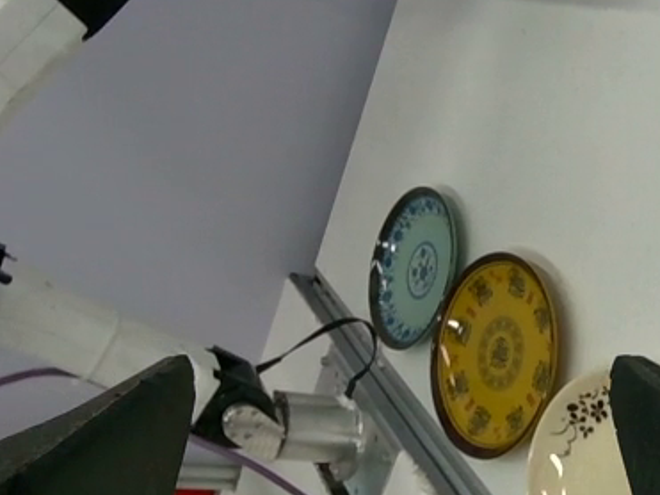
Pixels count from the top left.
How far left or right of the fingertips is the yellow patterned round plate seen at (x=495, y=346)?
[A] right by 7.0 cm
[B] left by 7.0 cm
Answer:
[A]
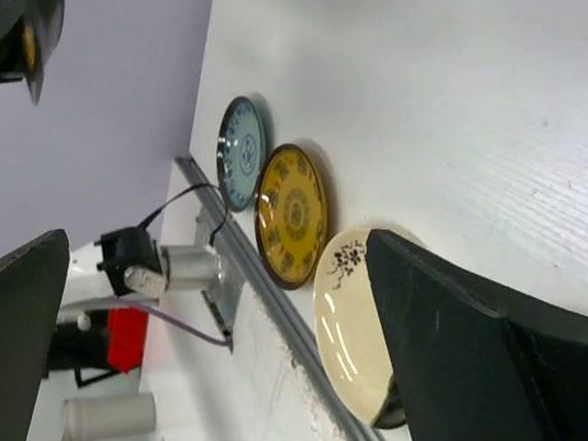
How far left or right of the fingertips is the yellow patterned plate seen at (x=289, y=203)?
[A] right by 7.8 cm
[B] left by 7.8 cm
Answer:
[A]
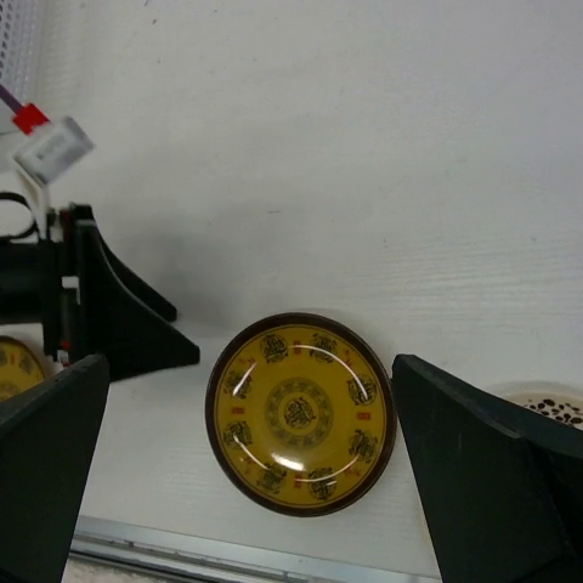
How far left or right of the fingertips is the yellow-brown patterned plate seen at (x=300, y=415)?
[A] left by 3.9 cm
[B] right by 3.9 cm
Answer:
[B]
